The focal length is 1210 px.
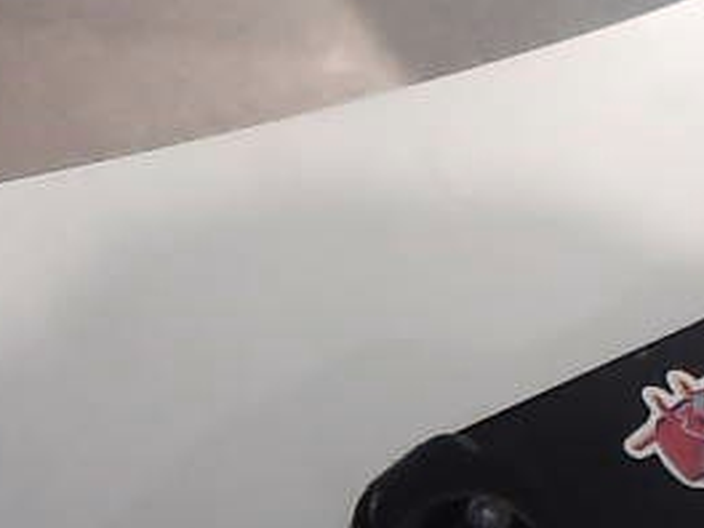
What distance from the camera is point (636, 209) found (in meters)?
0.375

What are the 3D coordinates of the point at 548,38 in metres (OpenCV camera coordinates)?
(0.254, -0.294, 1.552)

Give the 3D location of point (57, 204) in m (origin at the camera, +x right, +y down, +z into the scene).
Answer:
(-0.081, -0.017, 0.350)

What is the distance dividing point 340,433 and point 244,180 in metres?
0.091

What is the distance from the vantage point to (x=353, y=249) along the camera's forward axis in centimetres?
35.2

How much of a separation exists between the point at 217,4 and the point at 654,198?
1214mm

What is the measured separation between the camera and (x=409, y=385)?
1.058 feet

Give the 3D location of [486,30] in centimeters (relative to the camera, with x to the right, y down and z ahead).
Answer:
(17.3, -30.2, 154.7)

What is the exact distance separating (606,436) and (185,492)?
101 mm

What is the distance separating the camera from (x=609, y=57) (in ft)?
1.388

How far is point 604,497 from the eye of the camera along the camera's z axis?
0.272 meters

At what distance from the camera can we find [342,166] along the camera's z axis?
1.225ft

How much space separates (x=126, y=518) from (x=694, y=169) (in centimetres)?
21.3

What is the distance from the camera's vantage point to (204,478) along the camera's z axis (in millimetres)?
299

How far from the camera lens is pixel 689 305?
352 millimetres

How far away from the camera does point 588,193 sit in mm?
377

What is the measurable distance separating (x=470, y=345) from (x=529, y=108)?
0.104m

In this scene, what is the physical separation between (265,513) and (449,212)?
0.377ft
